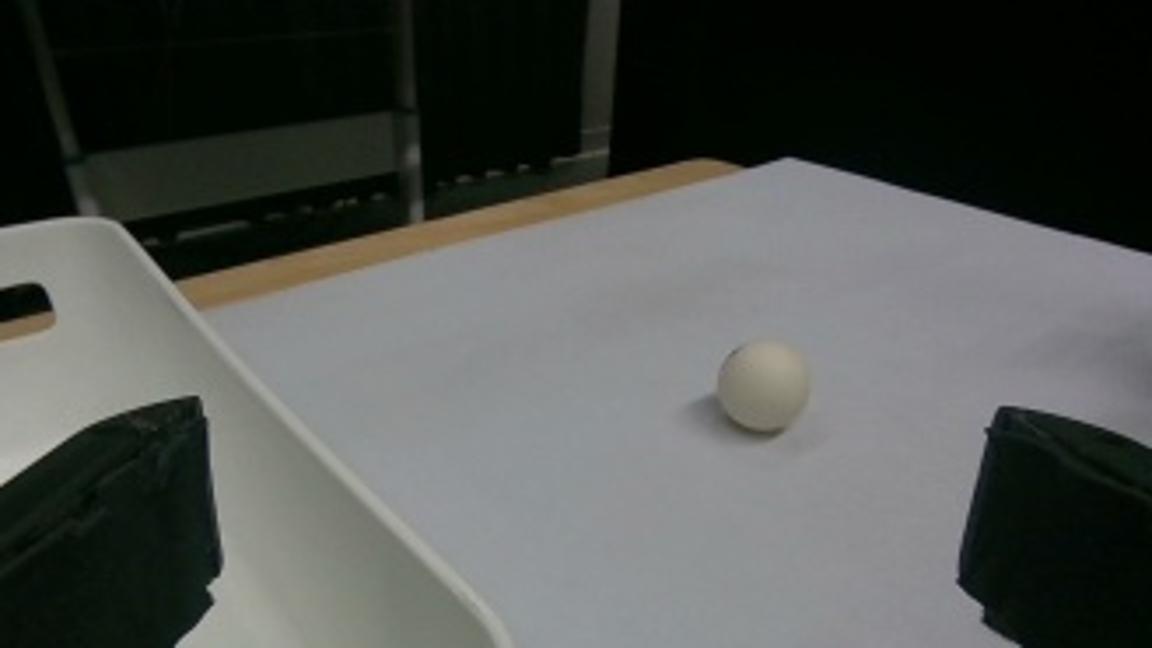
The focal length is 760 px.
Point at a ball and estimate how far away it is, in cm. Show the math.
Pixel: (765, 387)
Endpoints: (763, 341), (763, 436)
Apparent size = 436 - 341 = 95 px
Real size: about 4.1 cm
Distance = focal length * real size / apparent size = 760 * 4.1 / 95 = 32.8 cm
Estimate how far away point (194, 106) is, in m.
1.65
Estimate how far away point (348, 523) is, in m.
0.16
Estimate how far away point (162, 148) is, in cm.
162.6
